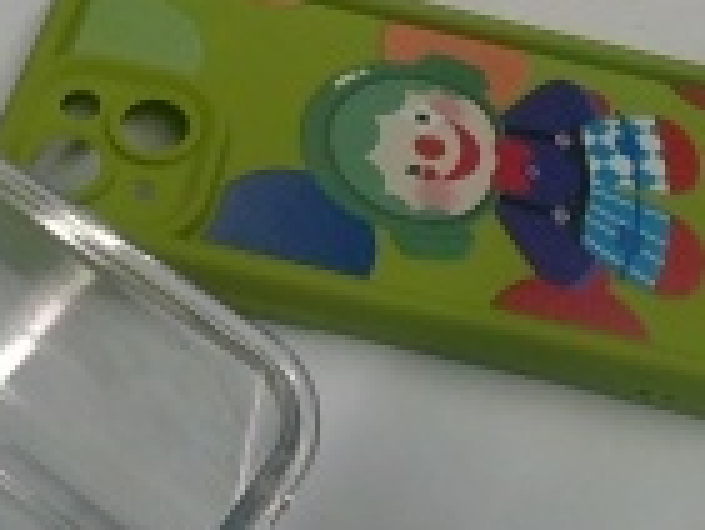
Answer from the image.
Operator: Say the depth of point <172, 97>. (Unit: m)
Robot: About 0.199 m.
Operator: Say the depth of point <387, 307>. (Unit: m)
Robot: About 0.186 m.
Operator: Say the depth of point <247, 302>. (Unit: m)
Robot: About 0.186 m.
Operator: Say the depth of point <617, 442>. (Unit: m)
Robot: About 0.193 m.
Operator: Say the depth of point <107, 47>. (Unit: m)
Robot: About 0.205 m.
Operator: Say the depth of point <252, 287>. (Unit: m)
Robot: About 0.184 m.
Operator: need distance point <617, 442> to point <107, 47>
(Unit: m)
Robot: About 0.118 m.
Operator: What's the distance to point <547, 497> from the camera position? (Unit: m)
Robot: About 0.185 m.
